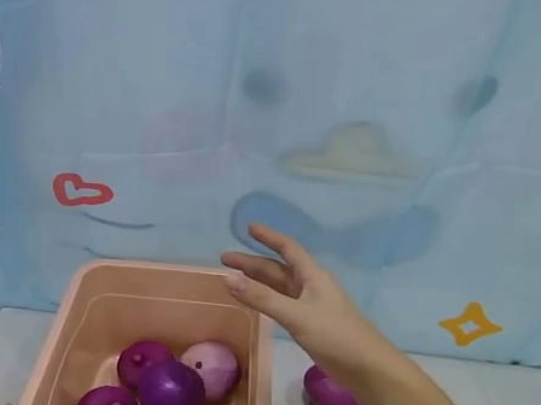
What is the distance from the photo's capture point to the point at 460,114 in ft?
1.946

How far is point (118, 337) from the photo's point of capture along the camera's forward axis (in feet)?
2.498

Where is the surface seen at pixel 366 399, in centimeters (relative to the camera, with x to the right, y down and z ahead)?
(6.8, 16.0, 45.6)

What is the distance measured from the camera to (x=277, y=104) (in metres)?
0.584

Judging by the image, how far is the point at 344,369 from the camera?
0.459m

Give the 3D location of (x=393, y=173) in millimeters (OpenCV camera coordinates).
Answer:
(113, -30, 633)

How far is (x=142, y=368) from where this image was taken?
0.708m

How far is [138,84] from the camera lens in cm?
57.4

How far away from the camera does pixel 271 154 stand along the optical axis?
0.616 meters

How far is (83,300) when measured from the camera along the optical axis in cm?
66.2

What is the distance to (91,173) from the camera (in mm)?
640

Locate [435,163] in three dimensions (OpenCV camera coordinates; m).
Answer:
(0.148, -0.039, 0.630)
